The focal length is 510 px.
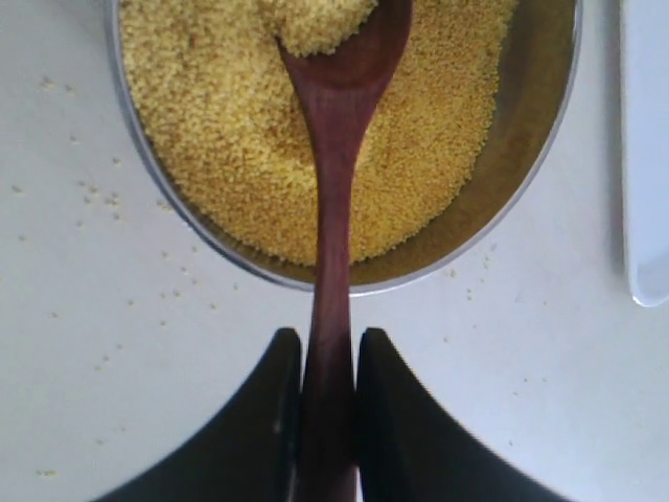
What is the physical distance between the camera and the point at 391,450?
0.072m

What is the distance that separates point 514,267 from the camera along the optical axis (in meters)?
0.279

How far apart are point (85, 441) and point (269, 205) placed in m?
0.129

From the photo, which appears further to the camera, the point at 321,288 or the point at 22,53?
the point at 22,53

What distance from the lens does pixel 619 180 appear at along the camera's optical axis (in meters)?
0.293

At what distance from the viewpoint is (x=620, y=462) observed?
389 millimetres

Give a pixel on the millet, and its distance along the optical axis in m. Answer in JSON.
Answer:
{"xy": [210, 126], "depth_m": 0.137}

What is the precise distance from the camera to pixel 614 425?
37.0cm

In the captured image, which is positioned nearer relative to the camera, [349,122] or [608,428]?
[349,122]

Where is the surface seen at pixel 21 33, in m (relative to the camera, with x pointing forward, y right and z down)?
(0.156, -0.093, -0.059)

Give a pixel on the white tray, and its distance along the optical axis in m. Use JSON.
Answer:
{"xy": [648, 157], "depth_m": 0.297}

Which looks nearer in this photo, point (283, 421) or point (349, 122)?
point (283, 421)

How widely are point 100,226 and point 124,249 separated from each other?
0.012m

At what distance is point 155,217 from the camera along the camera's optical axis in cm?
18.8

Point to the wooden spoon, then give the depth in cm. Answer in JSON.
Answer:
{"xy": [337, 157], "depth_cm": 12.0}

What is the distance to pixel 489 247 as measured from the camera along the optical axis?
0.266m

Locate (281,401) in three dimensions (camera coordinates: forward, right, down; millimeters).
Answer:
(84, -8, 28)

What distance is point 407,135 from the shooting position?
17.2cm

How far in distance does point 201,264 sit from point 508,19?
142mm

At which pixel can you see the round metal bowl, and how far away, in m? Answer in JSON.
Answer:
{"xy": [544, 137], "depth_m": 0.175}

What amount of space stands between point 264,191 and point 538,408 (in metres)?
0.260
